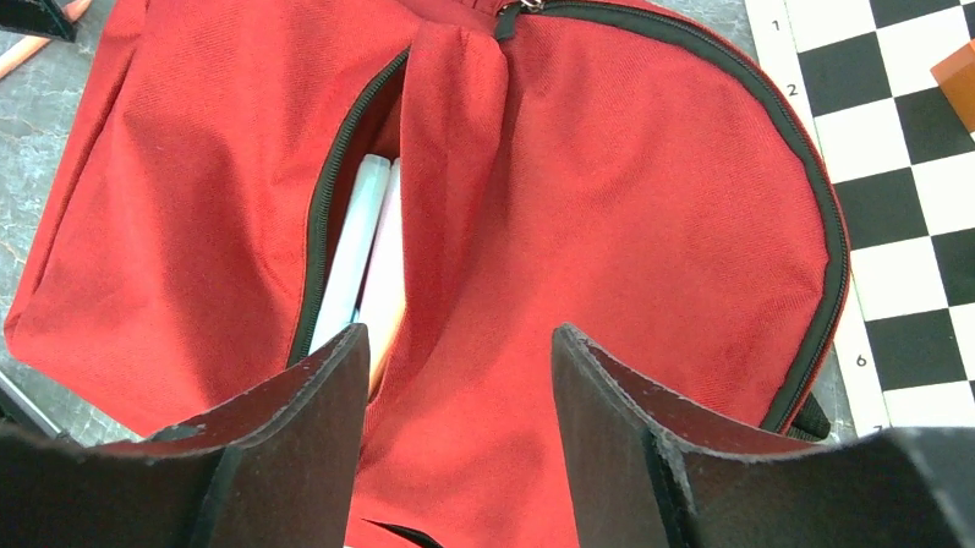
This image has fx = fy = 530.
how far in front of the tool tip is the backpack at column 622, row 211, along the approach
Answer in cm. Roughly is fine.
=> 10 cm.
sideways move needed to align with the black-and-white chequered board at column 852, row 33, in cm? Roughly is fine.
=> From here, 21 cm to the right.
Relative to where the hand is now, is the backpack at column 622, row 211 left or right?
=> Should be right.
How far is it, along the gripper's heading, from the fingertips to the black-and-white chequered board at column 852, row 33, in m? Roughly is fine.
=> About 0.19 m.
